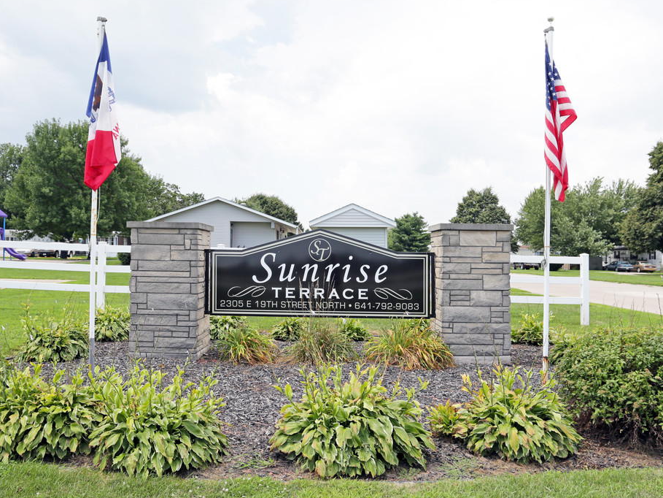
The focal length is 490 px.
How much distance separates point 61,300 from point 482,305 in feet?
34.9

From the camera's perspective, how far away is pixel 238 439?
3.66m

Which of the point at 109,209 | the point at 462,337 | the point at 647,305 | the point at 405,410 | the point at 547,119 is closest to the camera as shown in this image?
the point at 405,410

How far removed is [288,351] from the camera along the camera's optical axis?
6.09 metres

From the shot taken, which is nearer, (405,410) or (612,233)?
(405,410)

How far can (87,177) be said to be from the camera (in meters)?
4.63

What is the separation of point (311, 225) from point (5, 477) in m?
21.0

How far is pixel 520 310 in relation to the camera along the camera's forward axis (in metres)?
11.7

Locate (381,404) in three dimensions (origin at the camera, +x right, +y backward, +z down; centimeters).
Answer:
(35, -345, 110)

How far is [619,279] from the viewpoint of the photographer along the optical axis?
27.7m

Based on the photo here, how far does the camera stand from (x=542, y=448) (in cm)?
342

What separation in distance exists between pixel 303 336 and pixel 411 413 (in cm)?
262

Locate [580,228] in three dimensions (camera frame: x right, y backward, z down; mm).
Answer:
(21219, -42195, -1710)

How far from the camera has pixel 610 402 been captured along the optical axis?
3629mm

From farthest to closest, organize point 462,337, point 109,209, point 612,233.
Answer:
point 612,233 > point 109,209 > point 462,337

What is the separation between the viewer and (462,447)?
3623 mm

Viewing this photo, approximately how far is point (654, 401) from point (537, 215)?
142 feet

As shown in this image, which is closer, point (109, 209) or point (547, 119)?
point (547, 119)

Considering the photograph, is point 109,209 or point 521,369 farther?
point 109,209

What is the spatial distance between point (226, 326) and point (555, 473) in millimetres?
4644

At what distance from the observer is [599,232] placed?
42398 mm

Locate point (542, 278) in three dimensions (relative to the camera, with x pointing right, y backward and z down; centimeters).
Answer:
(264, -618, 37)

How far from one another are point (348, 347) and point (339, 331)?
1.30 ft
